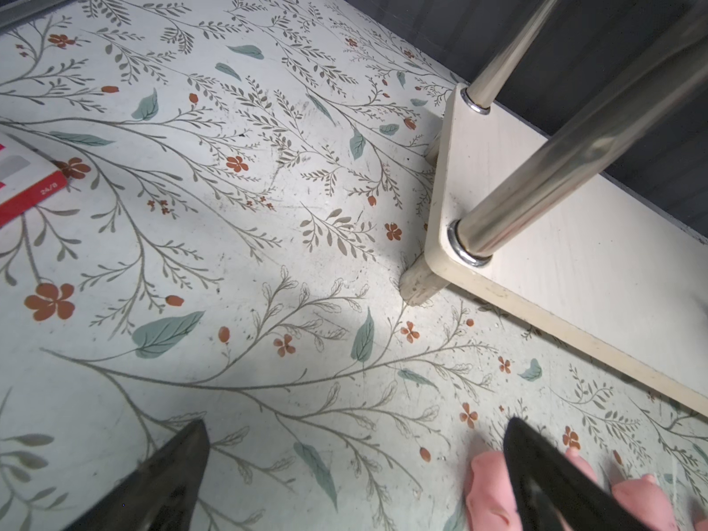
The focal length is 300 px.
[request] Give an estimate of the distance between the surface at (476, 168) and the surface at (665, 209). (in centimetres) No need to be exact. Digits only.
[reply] 61
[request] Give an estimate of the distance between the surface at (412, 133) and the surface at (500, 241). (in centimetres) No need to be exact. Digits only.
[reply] 21
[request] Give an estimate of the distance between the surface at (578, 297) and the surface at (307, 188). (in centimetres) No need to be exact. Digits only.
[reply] 20
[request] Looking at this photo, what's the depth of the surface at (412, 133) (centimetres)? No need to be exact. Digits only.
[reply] 32
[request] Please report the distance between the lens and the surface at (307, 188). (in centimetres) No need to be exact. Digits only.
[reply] 23
